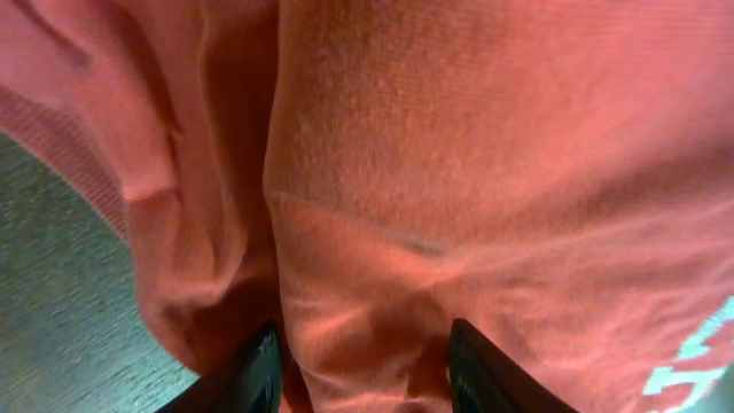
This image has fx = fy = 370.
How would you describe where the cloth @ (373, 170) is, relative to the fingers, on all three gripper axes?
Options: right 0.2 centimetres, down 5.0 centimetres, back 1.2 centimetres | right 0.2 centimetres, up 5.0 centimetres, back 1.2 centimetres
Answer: right 0.2 centimetres, up 5.0 centimetres, back 1.2 centimetres
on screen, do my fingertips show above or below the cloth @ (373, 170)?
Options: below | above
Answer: below
